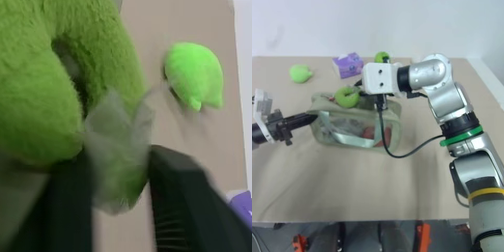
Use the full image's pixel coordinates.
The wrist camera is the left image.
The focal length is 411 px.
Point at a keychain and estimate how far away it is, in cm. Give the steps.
Position in the image: (195, 74)
Edge pixels: (193, 44), (193, 109)
Apparent size = 109 − 44 = 65 px
True size ≈ 7.6 cm
Depth = focal length × true size ÷ apparent size = 411 × 7.6 ÷ 65 = 48.1 cm
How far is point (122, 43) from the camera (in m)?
0.10
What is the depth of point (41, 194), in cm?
8.1
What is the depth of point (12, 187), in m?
0.10
